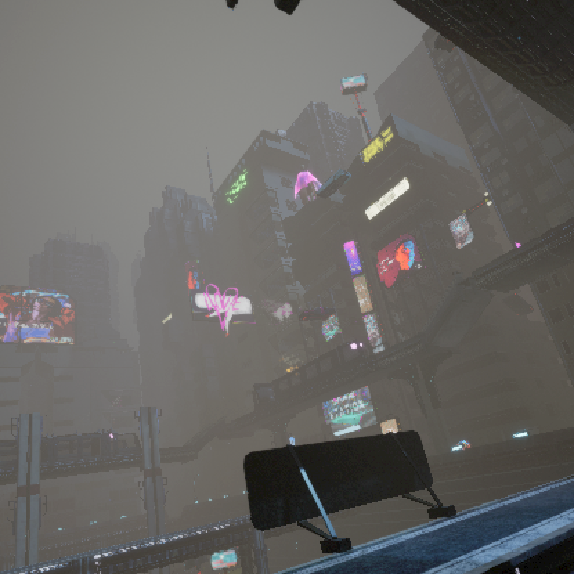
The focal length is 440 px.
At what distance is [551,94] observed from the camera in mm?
22645

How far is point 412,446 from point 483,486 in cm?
2308

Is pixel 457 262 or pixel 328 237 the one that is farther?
pixel 328 237

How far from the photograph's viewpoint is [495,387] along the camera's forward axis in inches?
1831

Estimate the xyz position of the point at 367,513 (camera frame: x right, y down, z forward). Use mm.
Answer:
(7948, 22756, 43020)

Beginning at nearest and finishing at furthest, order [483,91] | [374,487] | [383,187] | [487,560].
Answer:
[487,560] < [374,487] < [483,91] < [383,187]

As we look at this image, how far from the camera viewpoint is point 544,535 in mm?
8318

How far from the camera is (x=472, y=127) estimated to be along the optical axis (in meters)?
50.0

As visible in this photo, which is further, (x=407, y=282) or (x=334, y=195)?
(x=334, y=195)

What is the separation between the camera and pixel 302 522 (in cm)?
1220

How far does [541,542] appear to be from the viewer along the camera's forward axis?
25.7ft

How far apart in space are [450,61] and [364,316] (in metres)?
31.8

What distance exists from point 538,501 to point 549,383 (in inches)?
1719

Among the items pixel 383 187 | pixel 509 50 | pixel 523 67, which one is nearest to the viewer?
pixel 509 50

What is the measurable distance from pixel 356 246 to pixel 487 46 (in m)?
44.9

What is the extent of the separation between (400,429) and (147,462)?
3282 centimetres

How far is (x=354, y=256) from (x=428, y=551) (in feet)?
208

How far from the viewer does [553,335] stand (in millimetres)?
40319

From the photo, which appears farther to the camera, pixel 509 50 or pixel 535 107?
pixel 535 107

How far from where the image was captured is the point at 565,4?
55.0 feet

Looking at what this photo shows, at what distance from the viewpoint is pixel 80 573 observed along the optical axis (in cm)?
2792

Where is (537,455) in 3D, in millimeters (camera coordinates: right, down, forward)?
(18077, 12329, 31704)

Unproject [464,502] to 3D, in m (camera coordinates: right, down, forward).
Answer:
(14.39, 17.72, 35.39)
